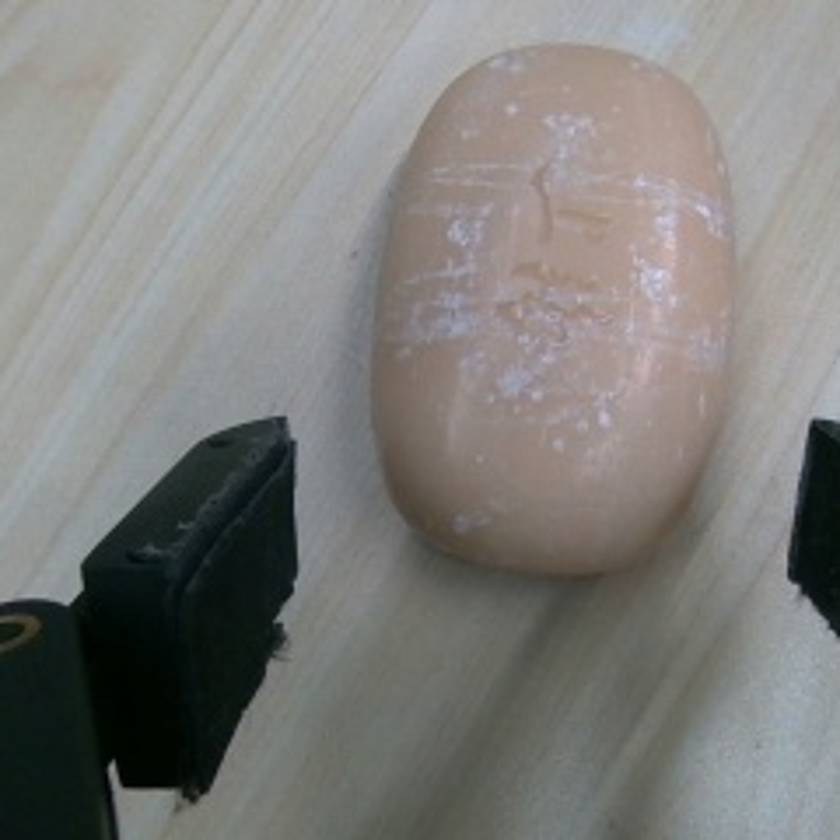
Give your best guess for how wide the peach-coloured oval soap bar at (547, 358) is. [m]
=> 0.054
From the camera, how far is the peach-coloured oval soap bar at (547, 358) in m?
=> 0.112
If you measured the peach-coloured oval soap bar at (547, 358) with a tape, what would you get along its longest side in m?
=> 0.087
